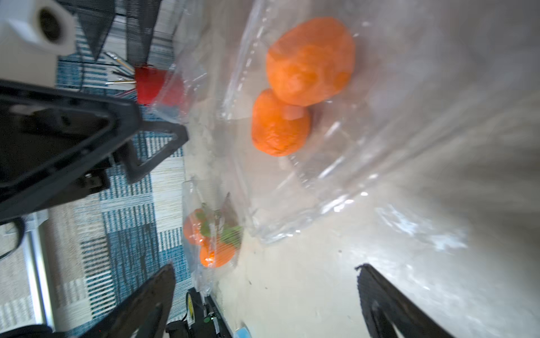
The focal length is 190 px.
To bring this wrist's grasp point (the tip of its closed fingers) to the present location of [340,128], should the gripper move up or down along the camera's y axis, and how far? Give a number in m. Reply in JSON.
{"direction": "up", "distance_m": 0.080}

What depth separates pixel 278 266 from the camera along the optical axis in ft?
0.841

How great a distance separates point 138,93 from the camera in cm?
48.9

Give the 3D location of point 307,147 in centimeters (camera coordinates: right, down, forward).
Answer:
(4.0, -1.8, 18.6)

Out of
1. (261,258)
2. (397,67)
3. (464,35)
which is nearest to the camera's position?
(464,35)

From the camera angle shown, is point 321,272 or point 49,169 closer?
point 49,169

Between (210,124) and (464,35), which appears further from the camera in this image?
(210,124)

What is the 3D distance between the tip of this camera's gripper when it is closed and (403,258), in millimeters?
99

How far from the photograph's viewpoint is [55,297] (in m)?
0.549

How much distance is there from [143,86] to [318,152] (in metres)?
0.512

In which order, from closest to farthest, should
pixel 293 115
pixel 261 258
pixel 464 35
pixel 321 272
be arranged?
pixel 464 35 → pixel 293 115 → pixel 321 272 → pixel 261 258

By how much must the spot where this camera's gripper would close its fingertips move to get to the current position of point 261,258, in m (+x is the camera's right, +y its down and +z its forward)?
(-0.009, 0.079, 0.196)

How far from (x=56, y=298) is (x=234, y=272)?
0.595 m

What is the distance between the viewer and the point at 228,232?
317mm

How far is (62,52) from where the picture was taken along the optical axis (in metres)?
0.150

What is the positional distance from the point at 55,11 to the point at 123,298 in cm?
80.0

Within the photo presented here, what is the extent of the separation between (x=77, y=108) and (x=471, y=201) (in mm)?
221

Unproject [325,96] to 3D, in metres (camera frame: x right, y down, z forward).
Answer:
(0.043, -0.049, 0.139)

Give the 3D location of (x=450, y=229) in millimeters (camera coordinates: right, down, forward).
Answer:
(105, 33, 107)

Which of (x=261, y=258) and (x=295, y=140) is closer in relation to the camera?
(x=295, y=140)

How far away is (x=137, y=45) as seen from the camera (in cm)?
40.9

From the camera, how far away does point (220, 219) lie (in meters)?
0.342

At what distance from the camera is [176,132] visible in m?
0.213

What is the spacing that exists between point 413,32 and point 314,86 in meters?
0.060

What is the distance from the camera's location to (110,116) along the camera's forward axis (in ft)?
0.364

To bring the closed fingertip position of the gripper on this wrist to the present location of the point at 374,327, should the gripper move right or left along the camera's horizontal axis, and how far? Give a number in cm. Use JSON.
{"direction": "right", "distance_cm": 4.7}

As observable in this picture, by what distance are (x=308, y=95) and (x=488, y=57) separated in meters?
0.087
